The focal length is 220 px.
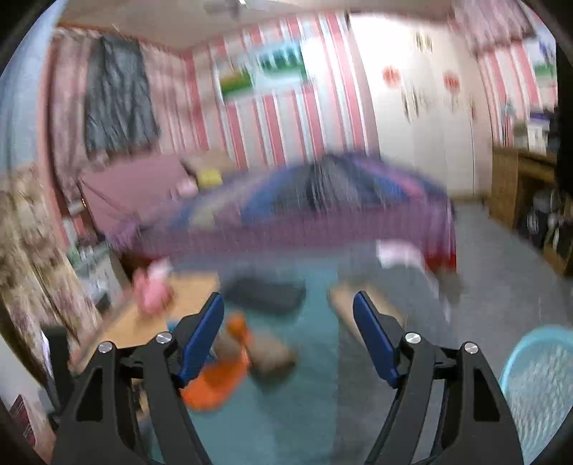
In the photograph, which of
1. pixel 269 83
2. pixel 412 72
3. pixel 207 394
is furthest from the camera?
pixel 269 83

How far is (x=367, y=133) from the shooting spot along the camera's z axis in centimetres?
245.0

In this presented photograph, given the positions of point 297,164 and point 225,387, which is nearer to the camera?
point 225,387

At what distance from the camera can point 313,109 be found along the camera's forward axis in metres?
2.447

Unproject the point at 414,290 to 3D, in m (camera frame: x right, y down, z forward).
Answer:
(0.211, 0.092, 0.314)

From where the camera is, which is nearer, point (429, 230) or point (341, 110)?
point (429, 230)

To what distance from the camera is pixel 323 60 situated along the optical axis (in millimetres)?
2122

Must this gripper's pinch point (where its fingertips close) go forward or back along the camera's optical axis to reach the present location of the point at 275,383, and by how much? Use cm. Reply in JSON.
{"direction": "forward", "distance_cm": 10.1}

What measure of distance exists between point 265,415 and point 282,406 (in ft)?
0.075

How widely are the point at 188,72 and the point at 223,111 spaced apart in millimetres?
966

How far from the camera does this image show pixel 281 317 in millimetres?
343

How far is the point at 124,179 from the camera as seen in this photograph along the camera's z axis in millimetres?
1516

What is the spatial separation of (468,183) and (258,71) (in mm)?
2950

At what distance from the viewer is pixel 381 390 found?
7.43 inches

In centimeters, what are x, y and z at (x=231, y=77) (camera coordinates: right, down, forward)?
(-75.8, -214.2, 238.0)

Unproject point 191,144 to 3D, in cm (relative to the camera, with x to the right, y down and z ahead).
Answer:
(-135.2, -128.6, 273.7)

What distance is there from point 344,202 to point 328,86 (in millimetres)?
2224

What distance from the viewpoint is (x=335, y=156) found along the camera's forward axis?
233.9 cm

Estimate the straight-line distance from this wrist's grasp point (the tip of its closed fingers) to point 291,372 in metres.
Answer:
0.180

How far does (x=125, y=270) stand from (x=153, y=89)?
204.5 centimetres

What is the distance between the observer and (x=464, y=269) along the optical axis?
1002 millimetres

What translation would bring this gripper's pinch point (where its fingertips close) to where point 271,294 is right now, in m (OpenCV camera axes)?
(-0.029, 0.069, 0.250)

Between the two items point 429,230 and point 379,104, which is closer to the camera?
point 429,230

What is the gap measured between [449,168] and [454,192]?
0.286 metres

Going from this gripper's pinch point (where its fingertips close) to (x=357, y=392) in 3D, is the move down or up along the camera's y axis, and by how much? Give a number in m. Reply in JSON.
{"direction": "down", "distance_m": 0.145}

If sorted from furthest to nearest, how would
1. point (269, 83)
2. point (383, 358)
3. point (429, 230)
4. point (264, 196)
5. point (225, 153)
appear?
point (225, 153), point (269, 83), point (264, 196), point (429, 230), point (383, 358)

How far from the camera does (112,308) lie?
15.84 inches
